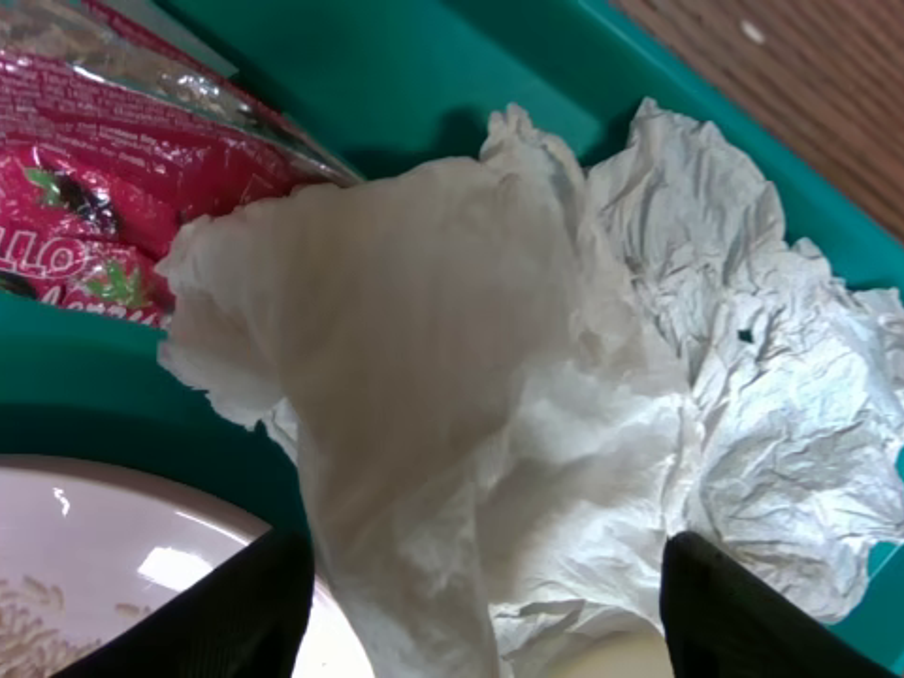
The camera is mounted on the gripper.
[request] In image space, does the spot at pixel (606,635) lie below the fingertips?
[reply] yes
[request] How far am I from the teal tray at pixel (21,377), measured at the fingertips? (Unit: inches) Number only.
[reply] 4.2
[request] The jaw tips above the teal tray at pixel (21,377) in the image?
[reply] no
